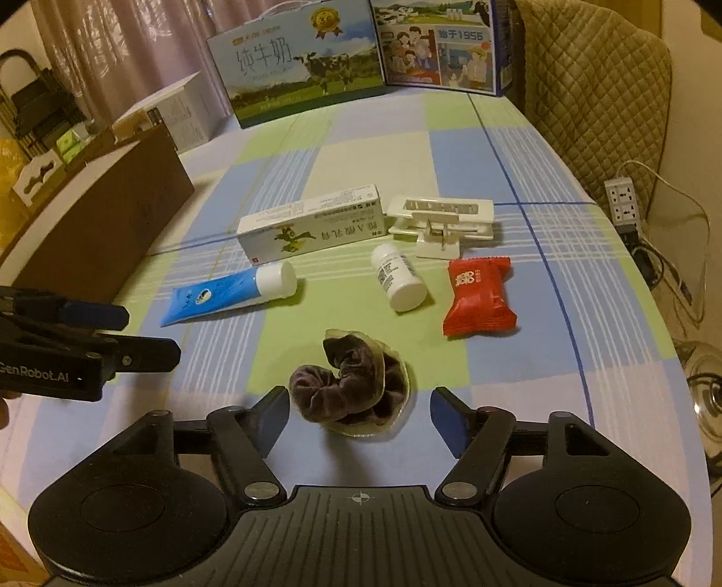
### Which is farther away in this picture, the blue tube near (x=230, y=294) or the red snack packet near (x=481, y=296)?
The blue tube

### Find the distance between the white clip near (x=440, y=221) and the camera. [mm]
236 mm

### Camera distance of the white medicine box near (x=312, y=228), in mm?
267 mm

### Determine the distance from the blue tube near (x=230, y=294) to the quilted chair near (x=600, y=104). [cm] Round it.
74 cm

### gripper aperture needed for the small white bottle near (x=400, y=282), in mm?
24 mm

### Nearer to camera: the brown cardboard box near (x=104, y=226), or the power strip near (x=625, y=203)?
The brown cardboard box

